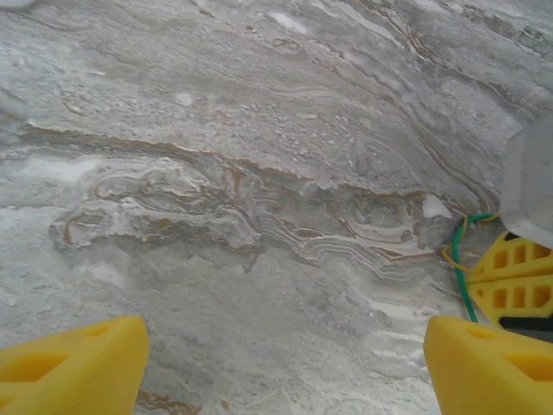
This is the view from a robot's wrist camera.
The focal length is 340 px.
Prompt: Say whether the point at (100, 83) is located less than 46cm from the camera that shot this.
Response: Yes

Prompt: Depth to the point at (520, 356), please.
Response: About 6.9cm

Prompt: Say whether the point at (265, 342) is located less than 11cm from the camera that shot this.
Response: No

